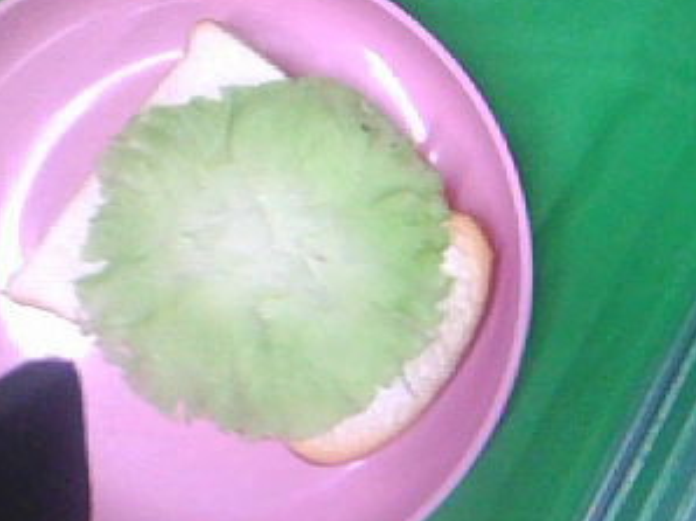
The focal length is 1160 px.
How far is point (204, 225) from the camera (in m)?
0.36
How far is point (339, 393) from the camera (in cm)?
36.5
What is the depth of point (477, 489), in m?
0.39
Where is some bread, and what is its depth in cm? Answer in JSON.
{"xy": [216, 61], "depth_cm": 37.0}
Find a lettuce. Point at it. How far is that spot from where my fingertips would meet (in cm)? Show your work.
Where the fingertips would meet: pixel (516, 451), depth ≈ 12.0 cm
Lettuce: pixel (267, 234), depth ≈ 36.7 cm
Forward = object depth − fingertip depth = 36.7 − 12.0 = 24.7 cm
Right of the fingertips ≈ -7.8 cm
Down from the fingertips ≈ -0.4 cm
Distance = √(forward² + right² + down²) = √(24.7² + (-7.8)² + (-0.4)²) = 25.9 cm
